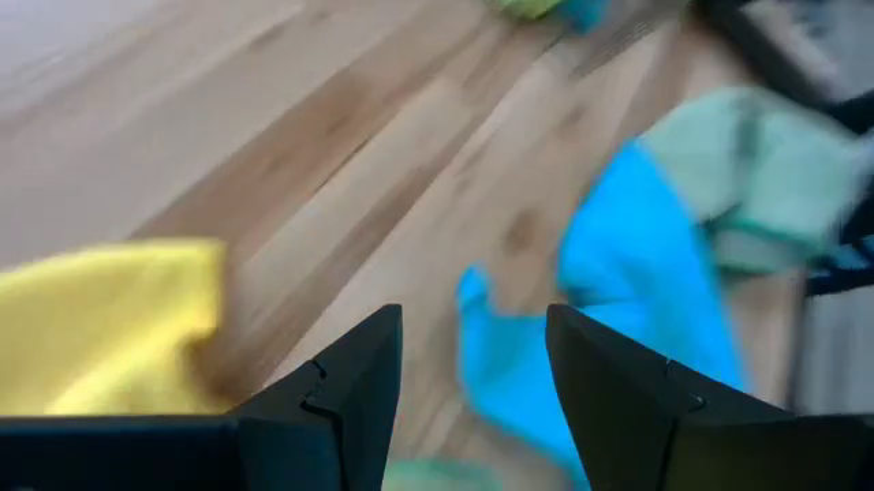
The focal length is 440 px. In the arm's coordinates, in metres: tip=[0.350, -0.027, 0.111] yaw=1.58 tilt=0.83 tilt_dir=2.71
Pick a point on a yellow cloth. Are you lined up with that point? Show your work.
Yellow cloth: pixel (111, 307)
Going straight down, the gripper lands at: (354, 376)
Gap right in the image ~ -0.104 m
Gap up in the image ~ 0.022 m
Image right, in the arm's axes = (cos(yaw), sin(yaw)) = (cos(1.58), sin(1.58)) = (-0.009, 1.000)
Image up, in the arm's axes = (-sin(yaw), cos(yaw)) = (-1.000, -0.009)
Move = gap right * image right + gap up * image up = -0.104 * (-0.009, 1.000) + 0.022 * (-1.000, -0.009) = (-0.021, -0.104) m
New position = tip + move = (0.350, -0.027) + (-0.021, -0.104) = (0.329, -0.131) m
Length of the move = sqrt((-0.021)**2 + (-0.104)**2) = 0.106 m
Lined up (within 0.02 m)? 0.106 >= 0.02, so no
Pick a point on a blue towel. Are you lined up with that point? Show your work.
Blue towel: pixel (635, 278)
Going straight down, the gripper lands at: (354, 376)
Gap right in the image ~ 0.172 m
Gap up in the image ~ 0.063 m
Image right, in the arm's axes = (cos(yaw), sin(yaw)) = (cos(1.58), sin(1.58)) = (-0.009, 1.000)
Image up, in the arm's axes = (-sin(yaw), cos(yaw)) = (-1.000, -0.009)
Move = gap right * image right + gap up * image up = 0.172 * (-0.009, 1.000) + 0.063 * (-1.000, -0.009) = (-0.065, 0.171) m
New position = tip + move = (0.350, -0.027) + (-0.065, 0.171) = (0.285, 0.144) m
Length of the move = sqrt((-0.065)**2 + 0.171**2) = 0.183 m
Lined up (within 0.02 m)? 0.183 >= 0.02, so no
